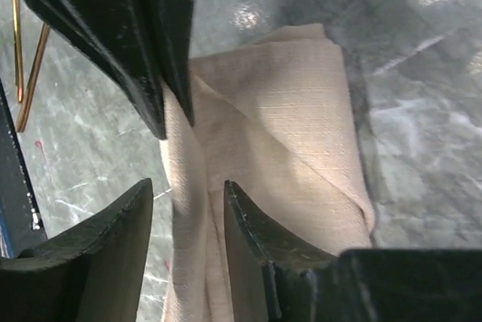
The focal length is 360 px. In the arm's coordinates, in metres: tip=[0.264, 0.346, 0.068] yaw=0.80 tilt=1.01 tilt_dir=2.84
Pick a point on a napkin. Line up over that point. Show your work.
Napkin: pixel (293, 129)
Going straight down, the gripper lands at: (186, 189)
Offset right in the picture ≈ 0.036 m
Offset up in the picture ≈ 0.025 m
Picture right, in the arm's axes = (cos(yaw), sin(yaw)) = (cos(0.80), sin(0.80)) = (0.697, 0.717)
Picture up, in the arm's axes = (-sin(yaw), cos(yaw)) = (-0.717, 0.697)
Move = offset right × picture right + offset up × picture up = 0.036 × (0.697, 0.717) + 0.025 × (-0.717, 0.697) = (0.007, 0.043) m
New position = tip + move = (0.264, 0.346) + (0.007, 0.043) = (0.271, 0.389) m
Length of the move = √(0.007² + 0.043²) = 0.044 m
Lined up before moving (within 0.02 m)? 0.044 ≥ 0.02, so no
